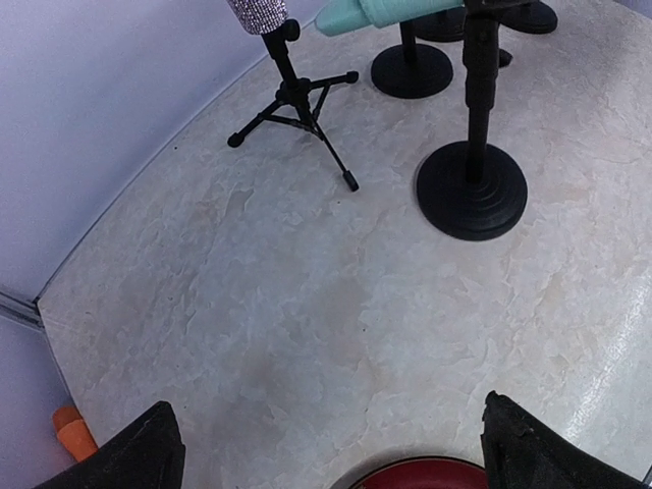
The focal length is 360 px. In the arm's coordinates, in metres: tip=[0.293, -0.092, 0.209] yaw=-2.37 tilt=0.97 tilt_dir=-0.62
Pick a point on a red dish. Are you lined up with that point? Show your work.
Red dish: pixel (417, 474)
Going straight down, the gripper lands at: (392, 419)
Error right in the picture ≈ 0.018 m
Error up in the picture ≈ -0.046 m
Picture right, in the arm's axes = (cos(yaw), sin(yaw)) = (cos(-2.37), sin(-2.37)) = (-0.717, -0.697)
Picture up, in the arm's axes = (-sin(yaw), cos(yaw)) = (0.697, -0.717)
Move = error right * picture right + error up * picture up = 0.018 * (-0.717, -0.697) + (-0.046) * (0.697, -0.717) = (-0.045, 0.020) m
Goal = tip + move = (0.293, -0.092) + (-0.045, 0.020) = (0.248, -0.072) m
Distance to move = sqrt((-0.045)^2 + 0.020^2) = 0.049 m
Lined up (within 0.02 m)? 0.049 >= 0.02, so no
